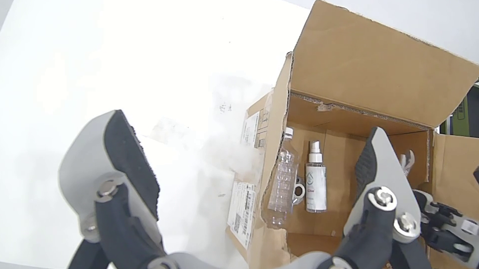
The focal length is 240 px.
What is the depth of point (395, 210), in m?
0.078
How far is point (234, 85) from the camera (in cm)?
48.4
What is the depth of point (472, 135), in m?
0.941
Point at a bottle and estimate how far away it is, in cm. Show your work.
Position in the image: (316, 170)
Edges: (314, 141), (316, 212)
Size in pixels = √((316 - 314)² + (212 - 141)²) = 71 px
Actual size ≈ 13.7 cm
Distance from the camera = focal length · actual size / size in pixels = 240 · 13.7 / 71 = 46.3 cm
